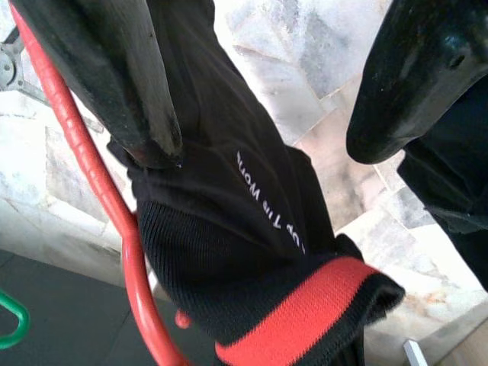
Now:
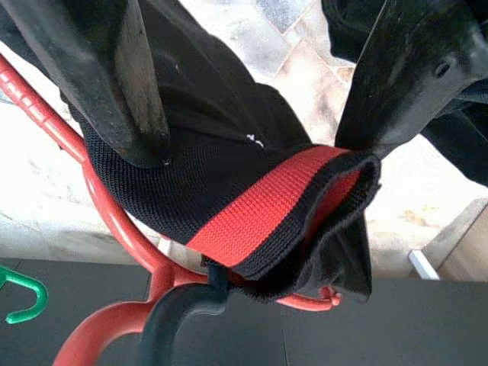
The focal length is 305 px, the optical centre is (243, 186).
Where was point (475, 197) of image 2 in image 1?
[484, 300]
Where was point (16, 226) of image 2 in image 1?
[19, 218]
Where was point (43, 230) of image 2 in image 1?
[44, 229]
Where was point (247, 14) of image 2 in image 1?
[290, 75]
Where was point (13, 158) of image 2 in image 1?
[38, 155]
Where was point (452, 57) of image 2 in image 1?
on the gripper
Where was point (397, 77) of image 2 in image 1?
on the gripper
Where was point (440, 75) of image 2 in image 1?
on the gripper
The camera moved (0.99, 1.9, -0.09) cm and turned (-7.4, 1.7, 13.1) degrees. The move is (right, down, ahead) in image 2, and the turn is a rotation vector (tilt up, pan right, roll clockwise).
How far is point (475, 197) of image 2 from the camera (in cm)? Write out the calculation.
In image 1: (484, 300)
Lens distortion: small
Without the rotation = (484, 300) rotated by (7.4, -1.7, -13.1) degrees = (478, 202)
Disparity in y = 202 - 197 = 5 px, too small to triangulate
Estimated depth: about 106.1 cm
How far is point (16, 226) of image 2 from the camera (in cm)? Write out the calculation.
In image 1: (19, 218)
Lens distortion: small
Without the rotation = (19, 218) rotated by (7.4, -1.7, -13.1) degrees = (17, 230)
Disparity in y = 230 - 226 = 4 px, too small to triangulate
Estimated depth: about 109.0 cm
